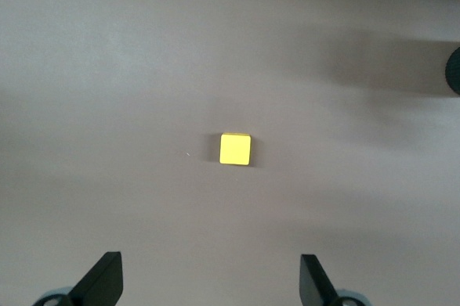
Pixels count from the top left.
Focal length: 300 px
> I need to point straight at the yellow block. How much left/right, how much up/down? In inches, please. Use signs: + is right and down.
0.7, -1.2
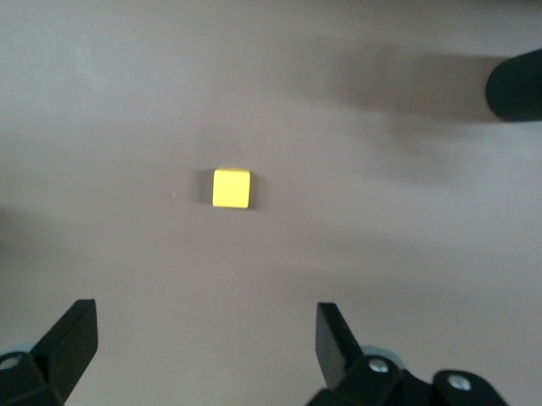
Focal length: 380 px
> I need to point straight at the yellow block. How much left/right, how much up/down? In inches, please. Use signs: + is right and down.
0.3, -0.3
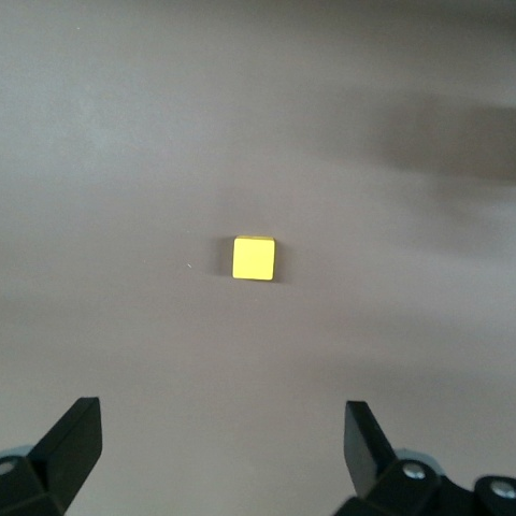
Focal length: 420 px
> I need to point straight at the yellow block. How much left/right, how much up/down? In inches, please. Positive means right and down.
0.6, -1.1
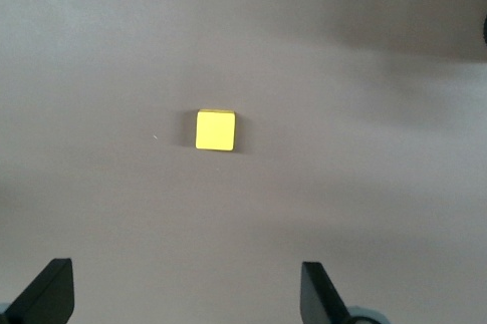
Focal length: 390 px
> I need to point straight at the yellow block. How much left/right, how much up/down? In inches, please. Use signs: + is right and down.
0.5, -1.1
